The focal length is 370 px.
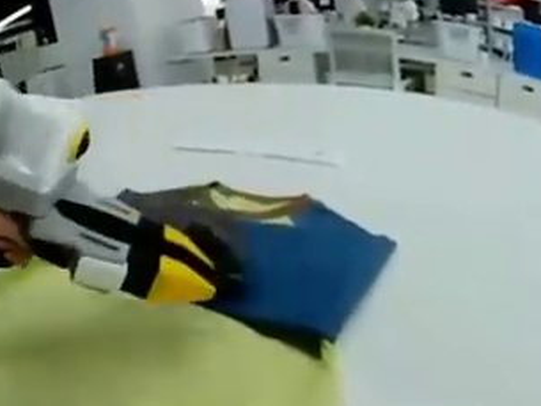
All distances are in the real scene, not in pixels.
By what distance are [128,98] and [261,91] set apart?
50.7cm

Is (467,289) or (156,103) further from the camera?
(156,103)

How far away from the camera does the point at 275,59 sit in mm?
2408

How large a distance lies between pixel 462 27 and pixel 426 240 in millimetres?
2172

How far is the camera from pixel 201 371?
0.226 m

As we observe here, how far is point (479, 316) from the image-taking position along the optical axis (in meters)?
0.259

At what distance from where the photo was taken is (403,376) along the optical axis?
0.217 metres

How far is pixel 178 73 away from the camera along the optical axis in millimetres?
3030

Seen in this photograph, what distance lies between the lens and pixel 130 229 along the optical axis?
25.3 centimetres

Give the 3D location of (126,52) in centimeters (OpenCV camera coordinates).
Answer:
(-105.7, -123.3, 265.8)

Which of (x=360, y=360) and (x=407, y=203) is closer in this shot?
(x=360, y=360)

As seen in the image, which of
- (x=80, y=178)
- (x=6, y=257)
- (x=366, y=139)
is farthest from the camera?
(x=366, y=139)

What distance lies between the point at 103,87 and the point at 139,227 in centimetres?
277.3

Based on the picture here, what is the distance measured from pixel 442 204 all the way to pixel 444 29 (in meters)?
2.085

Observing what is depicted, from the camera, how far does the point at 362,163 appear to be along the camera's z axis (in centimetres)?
53.1

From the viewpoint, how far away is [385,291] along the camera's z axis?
292 mm

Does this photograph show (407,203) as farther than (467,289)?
Yes

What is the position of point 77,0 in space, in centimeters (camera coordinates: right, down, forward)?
(-152.8, -185.0, 263.0)

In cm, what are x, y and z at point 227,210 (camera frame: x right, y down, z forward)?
(-4.7, 0.8, 41.5)

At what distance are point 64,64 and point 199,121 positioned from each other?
2.966 m

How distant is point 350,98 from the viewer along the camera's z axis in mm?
922

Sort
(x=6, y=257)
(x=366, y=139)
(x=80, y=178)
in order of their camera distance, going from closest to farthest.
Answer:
(x=6, y=257) < (x=80, y=178) < (x=366, y=139)

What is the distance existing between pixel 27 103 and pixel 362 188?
380 mm
